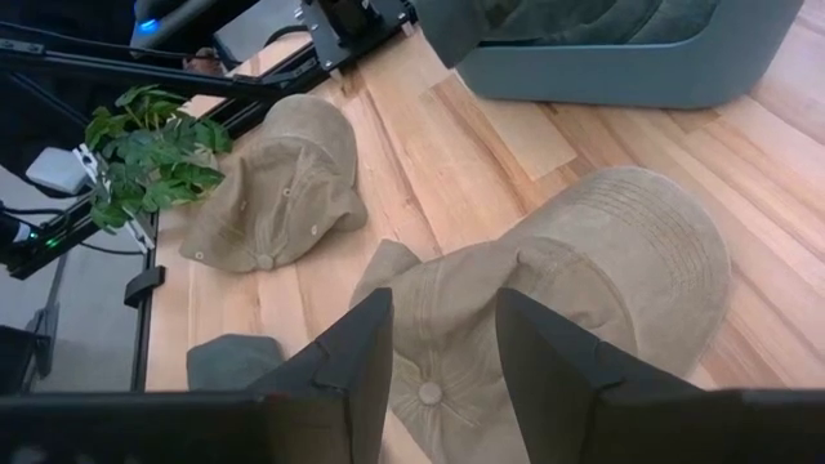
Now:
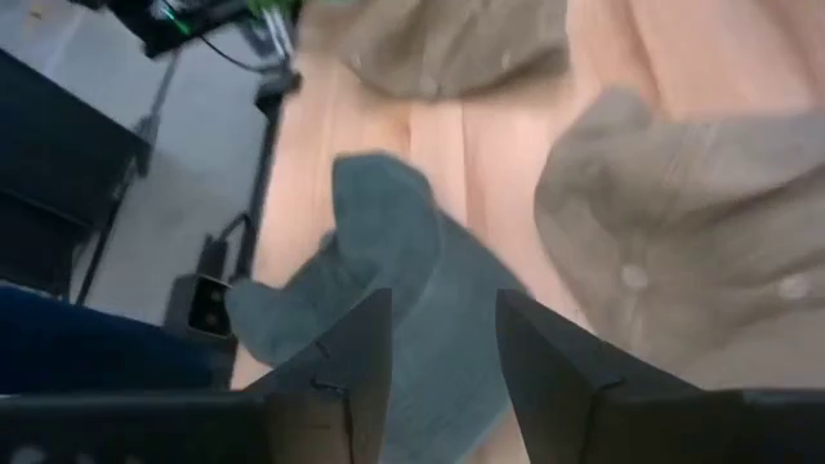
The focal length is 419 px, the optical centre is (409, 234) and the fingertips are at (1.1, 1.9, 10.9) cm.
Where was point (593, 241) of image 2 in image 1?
[399, 371]
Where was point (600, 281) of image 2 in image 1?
[409, 402]
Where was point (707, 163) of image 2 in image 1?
[441, 297]
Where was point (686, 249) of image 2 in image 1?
[464, 356]
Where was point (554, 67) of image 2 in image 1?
[353, 225]
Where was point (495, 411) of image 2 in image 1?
out of view
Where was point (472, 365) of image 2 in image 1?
out of view
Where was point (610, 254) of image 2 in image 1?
[413, 376]
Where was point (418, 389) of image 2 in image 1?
out of view
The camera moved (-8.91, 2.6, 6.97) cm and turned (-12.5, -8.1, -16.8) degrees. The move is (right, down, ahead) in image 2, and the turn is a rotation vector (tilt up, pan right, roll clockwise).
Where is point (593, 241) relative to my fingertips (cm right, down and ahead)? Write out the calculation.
Match in image 1: (399, 371)
Lens distortion: small
Without the rotation = (399, 371) rotated by (12.5, 8.1, 16.8) degrees = (432, 277)
Disparity in x = 432 - 593 = -161 px
Pixels from centre = 432 - 409 = 23 px
Depth = (focal length * move right - pixels from centre * move ahead) / disparity = (419 * (-8.91) - 23 * 6.97) / (-161) = (-3733.29 - 160.31) / (-161) = -3893.6 / (-161) = 24.2 cm
Right of the camera = (x - centre x) * depth / focal length = (593 - 409) * 24.2 / 419 = 10.6 cm
Down from the camera = (y - centre y) * depth / focal length = (241 - 234) * 24.2 / 419 = 0.4 cm
From the fingertips = (right, down, depth) - fingertips = (10.6, 0.4, 24.2) - (1.1, 1.9, 10.9) = (9.5, -1.5, 13.3) cm
Between the fingers? no
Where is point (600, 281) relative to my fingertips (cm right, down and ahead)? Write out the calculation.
Match in image 1: (409, 402)
Lens distortion: small
Without the rotation = (409, 402) rotated by (12.5, 8.1, 16.8) degrees = (433, 306)
Disparity in x = 433 - 600 = -167 px
Pixels from centre = 433 - 409 = 24 px
Depth = (focal length * move right - pixels from centre * move ahead) / disparity = (419 * (-8.91) - 24 * 6.97) / (-167) = (-3733.29 - 167.28) / (-167) = -3900.57 / (-167) = 23.4 cm
Right of the camera = (x - centre x) * depth / focal length = (600 - 409) * 23.4 / 419 = 10.7 cm
Down from the camera = (y - centre y) * depth / focal length = (281 - 234) * 23.4 / 419 = 2.6 cm
From the fingertips = (right, down, depth) - fingertips = (10.7, 2.6, 23.4) - (1.1, 1.9, 10.9) = (9.6, 0.7, 12.5) cm
Between the fingers? no
